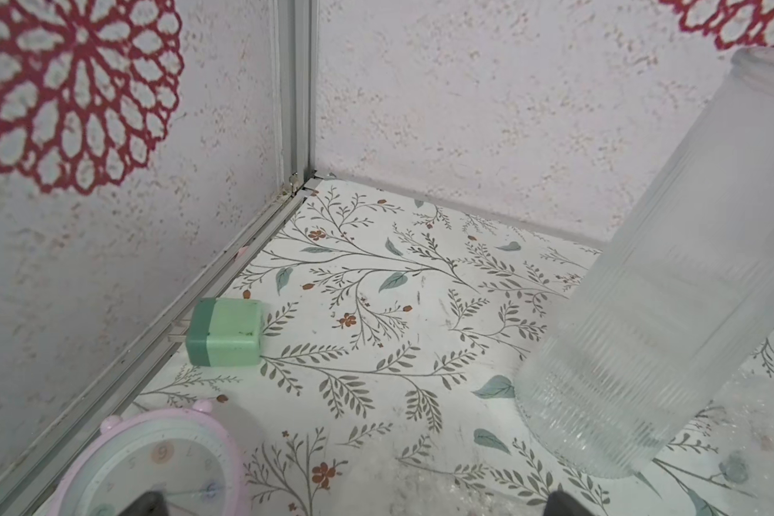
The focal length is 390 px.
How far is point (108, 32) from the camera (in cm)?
24.4
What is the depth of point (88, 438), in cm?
24.2
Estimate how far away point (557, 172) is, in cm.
40.3
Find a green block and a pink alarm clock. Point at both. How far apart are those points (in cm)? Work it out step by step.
Green block: pixel (221, 341), depth ≈ 24.7 cm
Pink alarm clock: pixel (171, 451), depth ≈ 19.9 cm
Gap in the image plane ≈ 4.7 cm
Depth gap = 24.7 - 19.9 = 4.8 cm
Total distance = √(gap in the image plane² + depth gap²) = √(4.7² + 4.8²) = 6.7 cm
